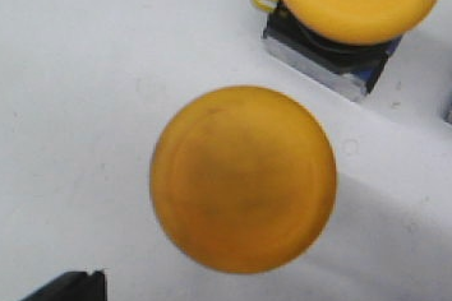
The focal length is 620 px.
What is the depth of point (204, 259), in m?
0.128
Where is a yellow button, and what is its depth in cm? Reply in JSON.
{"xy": [244, 167], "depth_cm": 12.8}
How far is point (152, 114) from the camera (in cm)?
20.1
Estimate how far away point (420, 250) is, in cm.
20.3
